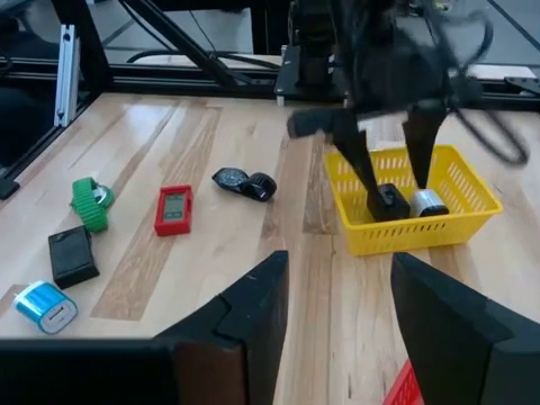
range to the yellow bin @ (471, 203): 37.9 cm.
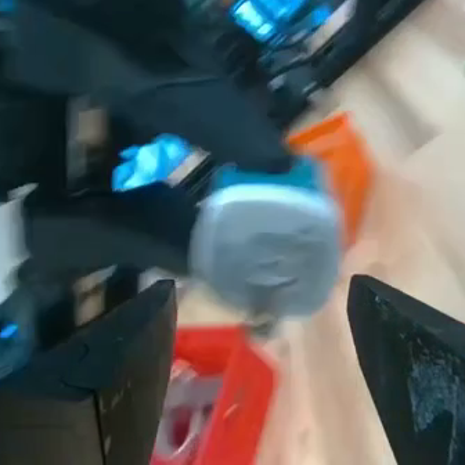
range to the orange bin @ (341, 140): 37.2 cm.
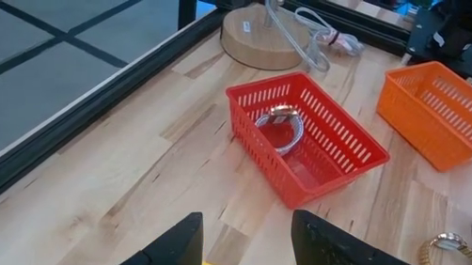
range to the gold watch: 31.1 cm.
